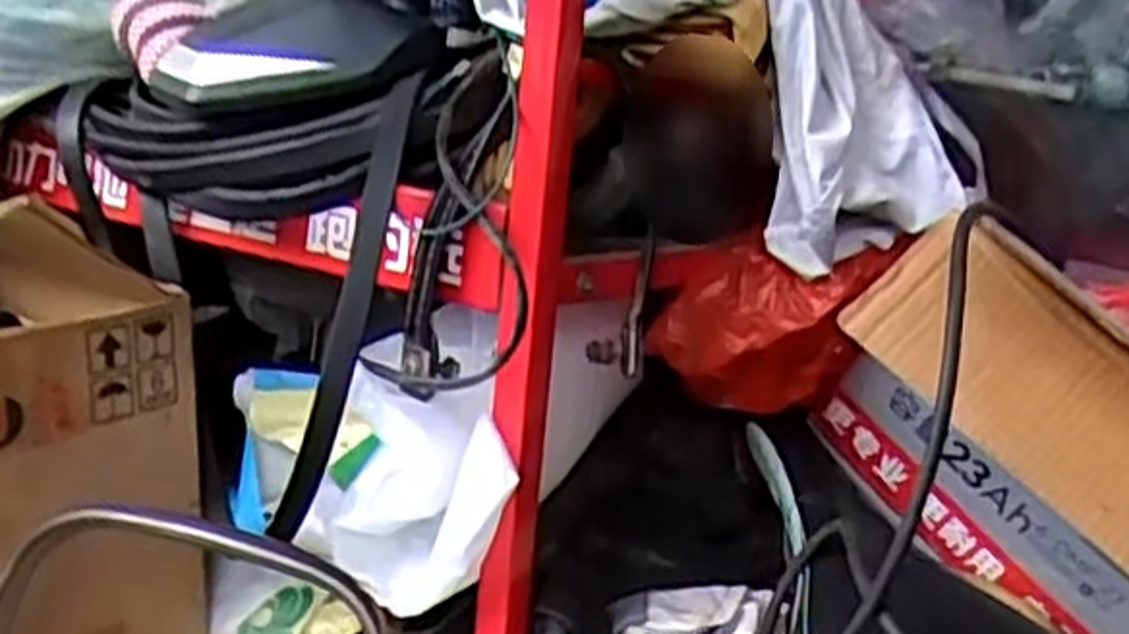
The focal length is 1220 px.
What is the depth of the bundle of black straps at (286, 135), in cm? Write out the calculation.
Edges: (82, 116), (492, 46)
Real span ~ 22.3 cm
Span in pixels = sqrt((492 - 82)**2 + (116 - 46)**2) = 416 px
Depth = focal length * real span / span in pixels = 1220 * 22.3 / 416 = 65.4 cm
